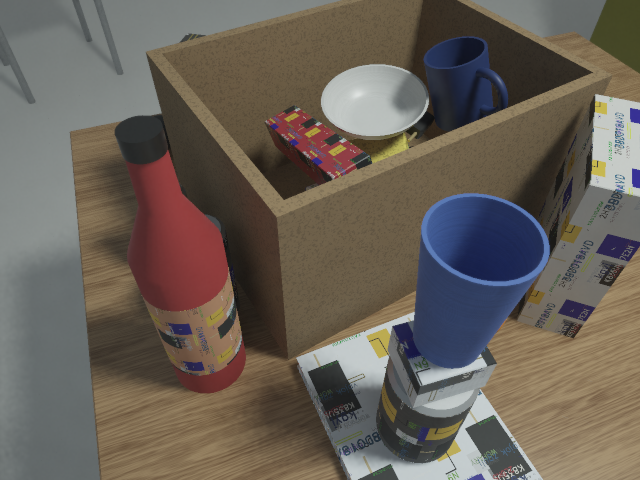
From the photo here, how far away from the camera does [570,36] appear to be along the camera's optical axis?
1055mm

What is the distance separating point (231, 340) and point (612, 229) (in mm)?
362

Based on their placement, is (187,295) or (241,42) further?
(241,42)

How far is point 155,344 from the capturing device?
0.560m

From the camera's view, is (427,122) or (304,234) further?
(427,122)

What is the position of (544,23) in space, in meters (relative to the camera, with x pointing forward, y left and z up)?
(2.599, -1.154, 1.113)

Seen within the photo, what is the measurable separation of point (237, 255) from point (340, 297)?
127mm

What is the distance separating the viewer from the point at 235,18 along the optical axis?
261.4 centimetres

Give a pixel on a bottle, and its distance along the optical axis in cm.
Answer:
(180, 265), 38.0 cm

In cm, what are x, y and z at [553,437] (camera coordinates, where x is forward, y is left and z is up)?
(49.4, -22.8, -19.3)

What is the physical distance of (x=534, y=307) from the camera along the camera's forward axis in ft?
1.826

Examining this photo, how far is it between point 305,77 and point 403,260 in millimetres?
296

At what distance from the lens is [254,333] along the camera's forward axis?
57.0 cm

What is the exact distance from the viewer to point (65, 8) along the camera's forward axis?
2.680 meters

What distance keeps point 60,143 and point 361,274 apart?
1768 mm

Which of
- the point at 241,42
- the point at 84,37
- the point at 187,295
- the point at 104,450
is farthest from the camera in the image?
the point at 84,37

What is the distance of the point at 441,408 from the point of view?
1.247 feet

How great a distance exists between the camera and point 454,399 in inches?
15.16
